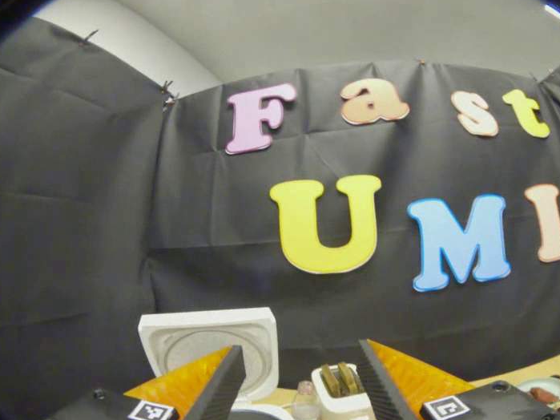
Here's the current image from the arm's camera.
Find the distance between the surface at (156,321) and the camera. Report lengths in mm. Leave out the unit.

366

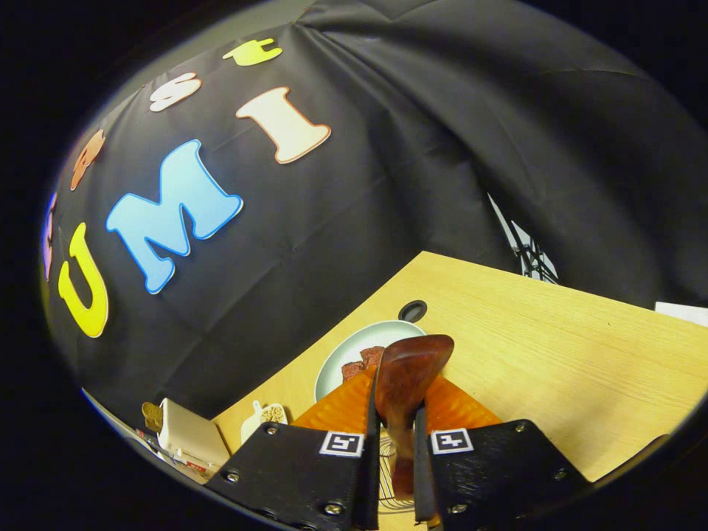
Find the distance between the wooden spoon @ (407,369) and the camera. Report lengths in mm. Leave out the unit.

78

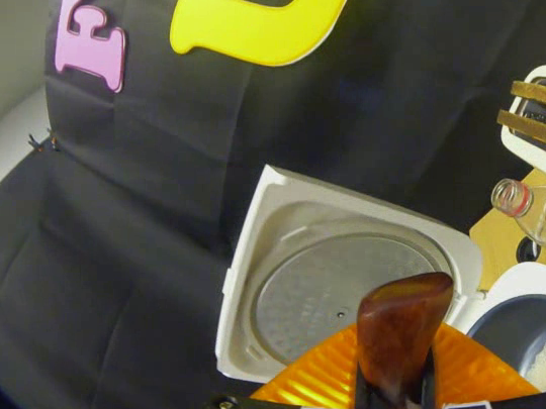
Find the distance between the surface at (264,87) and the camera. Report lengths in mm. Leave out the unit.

519

